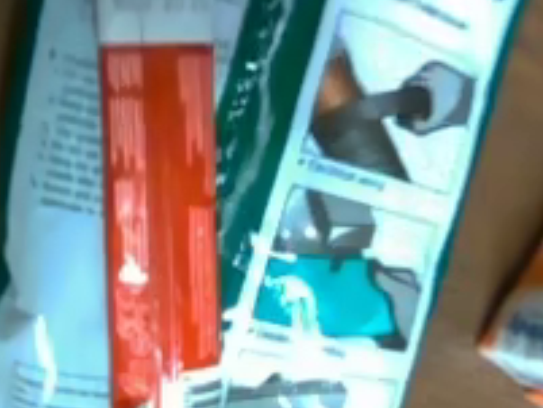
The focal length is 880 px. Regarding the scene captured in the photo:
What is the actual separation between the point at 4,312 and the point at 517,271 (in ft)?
0.571

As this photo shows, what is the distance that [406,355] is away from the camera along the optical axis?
0.845 feet

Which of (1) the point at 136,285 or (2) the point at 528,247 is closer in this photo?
(1) the point at 136,285

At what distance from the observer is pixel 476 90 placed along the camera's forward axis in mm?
256

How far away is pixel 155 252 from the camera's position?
0.719ft

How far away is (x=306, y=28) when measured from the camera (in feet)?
0.754

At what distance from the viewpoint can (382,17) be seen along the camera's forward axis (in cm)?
23.6

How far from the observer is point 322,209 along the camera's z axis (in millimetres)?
237

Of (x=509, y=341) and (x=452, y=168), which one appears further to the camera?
(x=509, y=341)

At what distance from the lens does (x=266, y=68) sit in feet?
0.746

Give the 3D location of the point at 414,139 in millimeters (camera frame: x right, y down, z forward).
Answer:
(39, -17, 246)

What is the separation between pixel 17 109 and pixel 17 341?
0.058 meters

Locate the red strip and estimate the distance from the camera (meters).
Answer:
(160, 241), 0.219 meters

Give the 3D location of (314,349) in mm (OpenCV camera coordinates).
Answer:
(12, 41, 245)

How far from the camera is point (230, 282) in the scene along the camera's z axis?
0.760 ft

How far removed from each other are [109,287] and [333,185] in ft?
0.215

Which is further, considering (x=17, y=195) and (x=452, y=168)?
(x=452, y=168)

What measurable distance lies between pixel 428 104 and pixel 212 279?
77 millimetres
